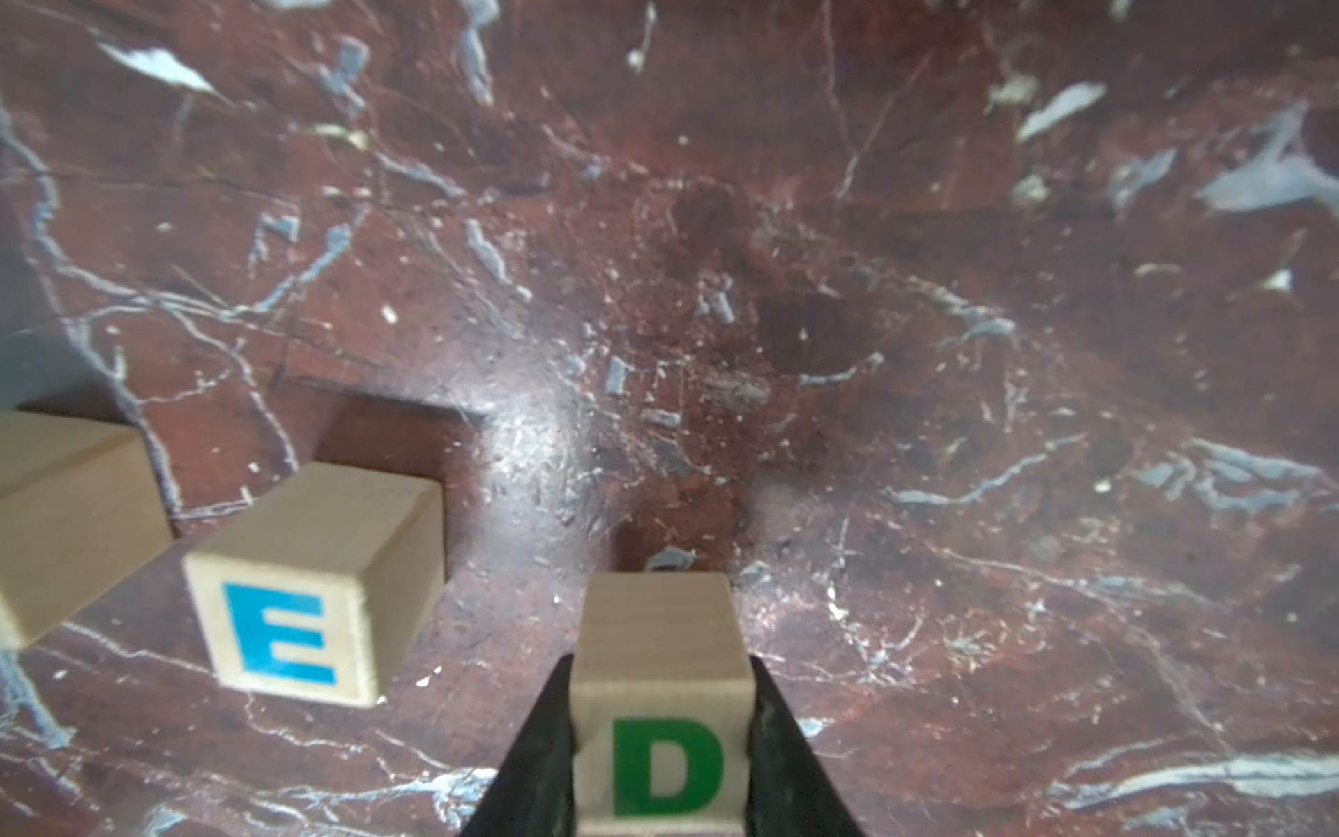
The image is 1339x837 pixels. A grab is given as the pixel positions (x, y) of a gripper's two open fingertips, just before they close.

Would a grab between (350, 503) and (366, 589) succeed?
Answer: No

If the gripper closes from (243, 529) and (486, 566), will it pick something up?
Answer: Yes

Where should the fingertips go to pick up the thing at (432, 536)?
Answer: [[353, 394], [405, 670]]

